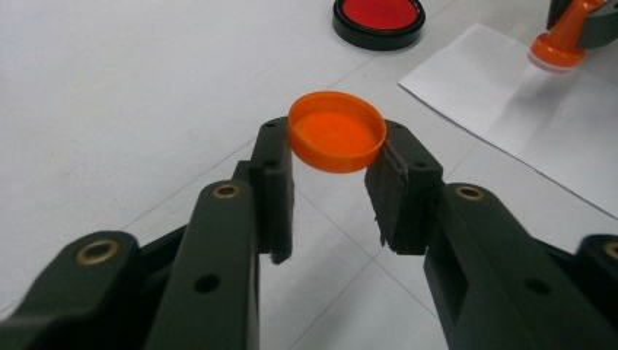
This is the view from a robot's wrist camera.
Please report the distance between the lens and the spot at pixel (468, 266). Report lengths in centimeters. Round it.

around 6 cm

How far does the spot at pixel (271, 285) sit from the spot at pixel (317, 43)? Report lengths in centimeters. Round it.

around 17 cm

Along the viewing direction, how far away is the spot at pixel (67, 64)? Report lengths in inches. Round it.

around 8 in

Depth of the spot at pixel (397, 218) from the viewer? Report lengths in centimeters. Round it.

around 9 cm

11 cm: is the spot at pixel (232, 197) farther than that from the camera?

no

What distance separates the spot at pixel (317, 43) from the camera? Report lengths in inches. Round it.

around 9 in

